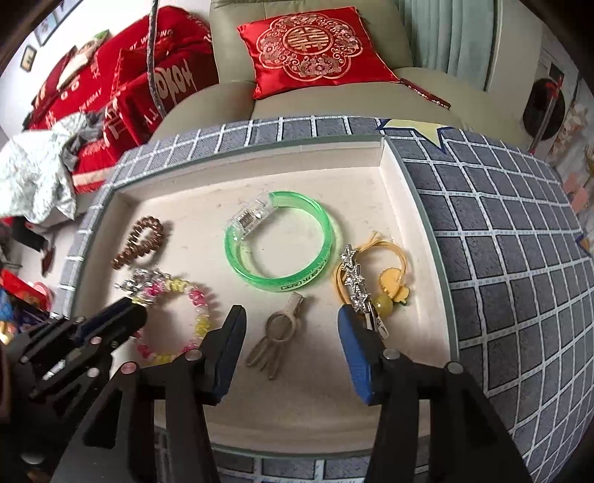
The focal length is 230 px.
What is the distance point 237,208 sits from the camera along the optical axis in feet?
0.611

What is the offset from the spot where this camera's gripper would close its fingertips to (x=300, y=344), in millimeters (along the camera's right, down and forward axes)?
(5, 18, 1)

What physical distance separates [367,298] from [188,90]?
106.2 cm

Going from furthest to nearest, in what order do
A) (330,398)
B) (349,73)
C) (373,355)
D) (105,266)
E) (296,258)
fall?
1. (349,73)
2. (105,266)
3. (296,258)
4. (330,398)
5. (373,355)

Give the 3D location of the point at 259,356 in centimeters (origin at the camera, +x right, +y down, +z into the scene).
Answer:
(-1.9, 6.3, 12.9)

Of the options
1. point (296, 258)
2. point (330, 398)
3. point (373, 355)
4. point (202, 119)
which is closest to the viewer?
point (373, 355)

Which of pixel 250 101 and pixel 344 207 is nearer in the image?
pixel 344 207

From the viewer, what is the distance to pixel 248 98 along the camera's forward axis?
0.531 meters

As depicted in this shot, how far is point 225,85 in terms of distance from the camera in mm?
546

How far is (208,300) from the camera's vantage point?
0.498 feet

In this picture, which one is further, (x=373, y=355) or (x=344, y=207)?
(x=344, y=207)

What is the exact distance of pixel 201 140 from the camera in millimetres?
261

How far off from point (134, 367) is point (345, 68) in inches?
27.84

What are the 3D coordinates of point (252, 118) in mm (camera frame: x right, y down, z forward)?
(-93, -329, 481)

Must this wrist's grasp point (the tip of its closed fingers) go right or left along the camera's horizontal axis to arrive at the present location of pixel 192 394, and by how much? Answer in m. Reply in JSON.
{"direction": "left", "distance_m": 0.031}

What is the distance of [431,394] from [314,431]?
81mm

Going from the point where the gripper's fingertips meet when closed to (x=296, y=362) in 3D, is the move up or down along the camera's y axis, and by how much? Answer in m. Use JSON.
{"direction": "down", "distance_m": 0.029}

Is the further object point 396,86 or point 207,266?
point 396,86

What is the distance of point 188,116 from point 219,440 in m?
0.581

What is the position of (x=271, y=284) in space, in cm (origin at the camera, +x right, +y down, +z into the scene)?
(-1.2, 1.9, 13.9)

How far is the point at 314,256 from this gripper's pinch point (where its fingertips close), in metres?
0.046

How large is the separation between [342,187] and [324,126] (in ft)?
0.343

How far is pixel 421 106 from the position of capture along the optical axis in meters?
0.371

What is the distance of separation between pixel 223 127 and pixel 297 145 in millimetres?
152

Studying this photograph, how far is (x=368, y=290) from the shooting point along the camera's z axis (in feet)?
0.457

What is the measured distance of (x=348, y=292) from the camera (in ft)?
0.453

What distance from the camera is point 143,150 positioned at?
0.288m
